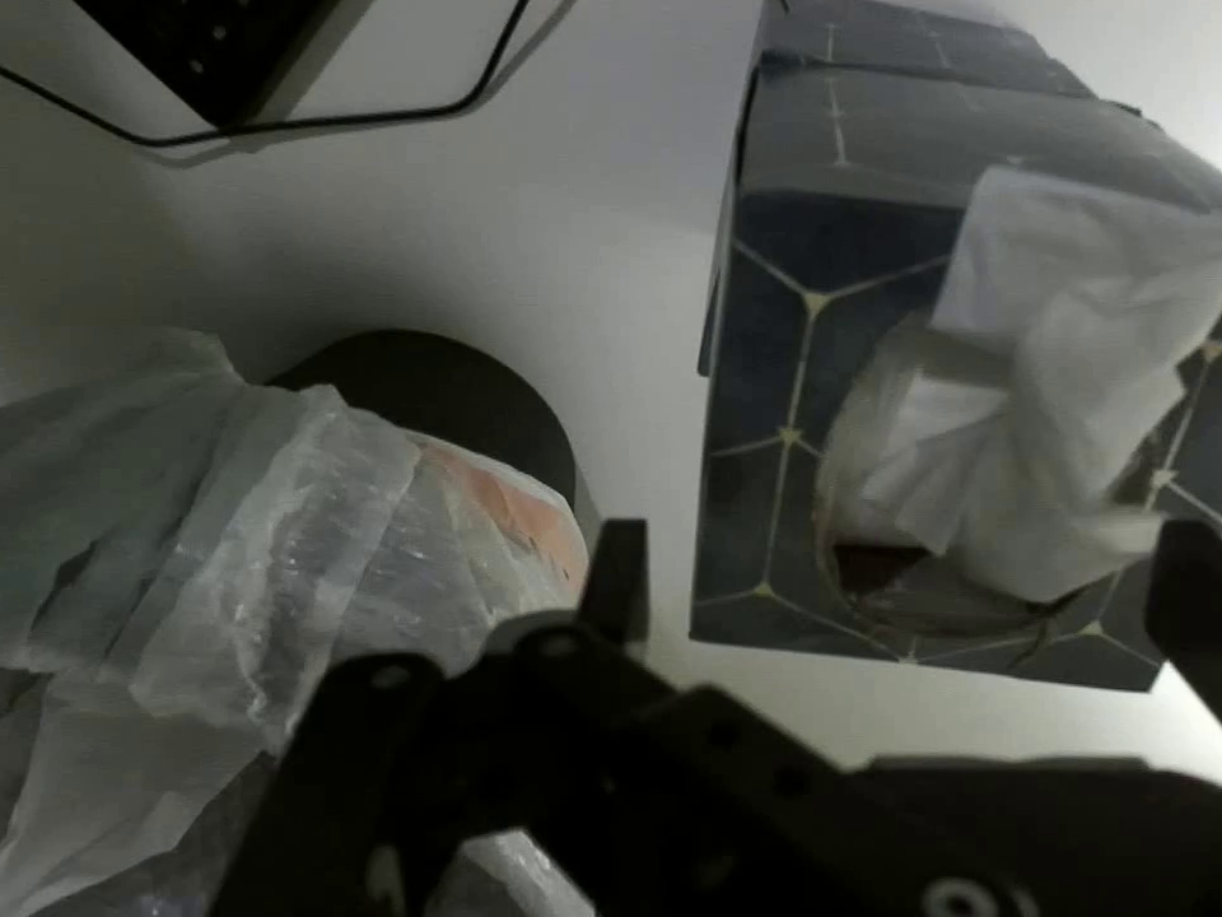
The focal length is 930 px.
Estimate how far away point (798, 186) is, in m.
0.15
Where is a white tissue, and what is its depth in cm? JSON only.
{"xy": [985, 441], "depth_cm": 17.8}
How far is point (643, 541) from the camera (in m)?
0.15
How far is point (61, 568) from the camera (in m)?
0.24
